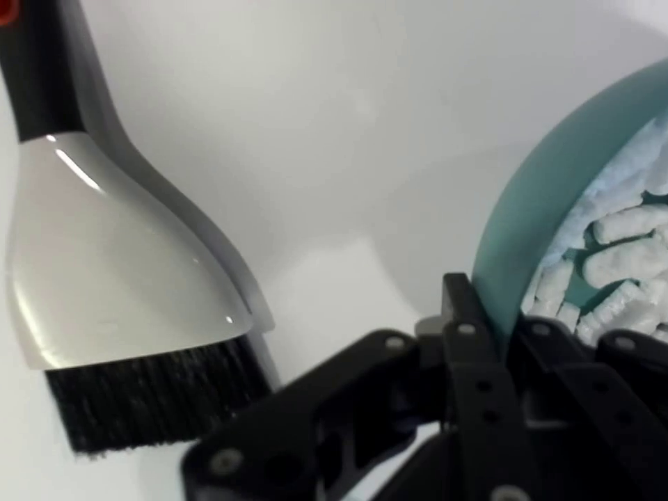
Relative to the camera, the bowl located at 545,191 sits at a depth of 12.0 cm.
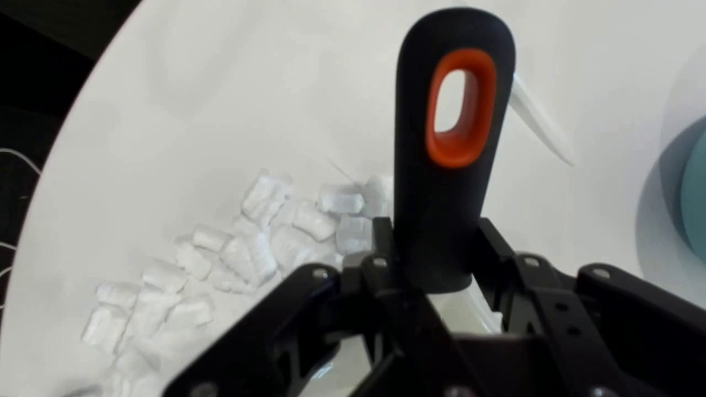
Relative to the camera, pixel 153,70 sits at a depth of 27.2 cm.
